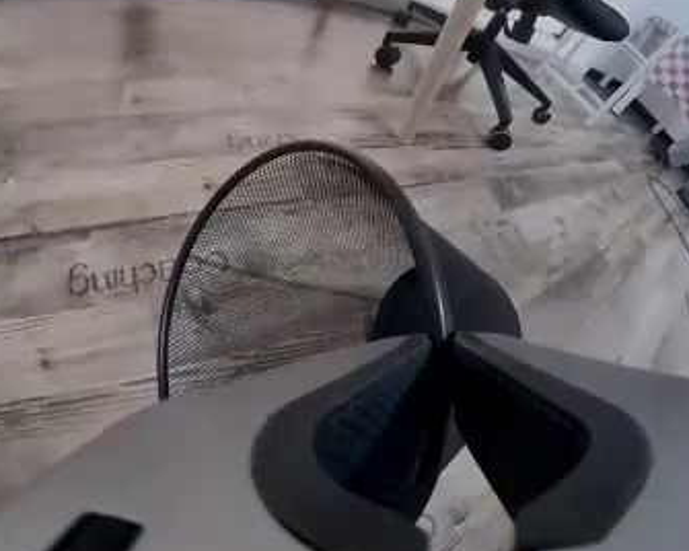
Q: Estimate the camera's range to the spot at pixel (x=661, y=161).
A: Around 1325 mm.
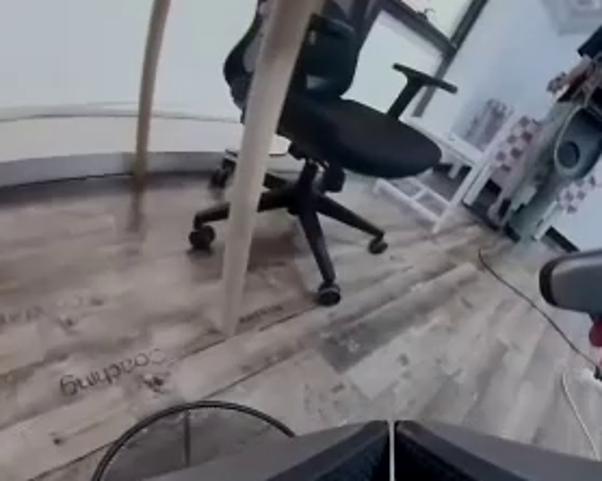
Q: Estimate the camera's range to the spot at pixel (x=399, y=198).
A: Around 1616 mm.
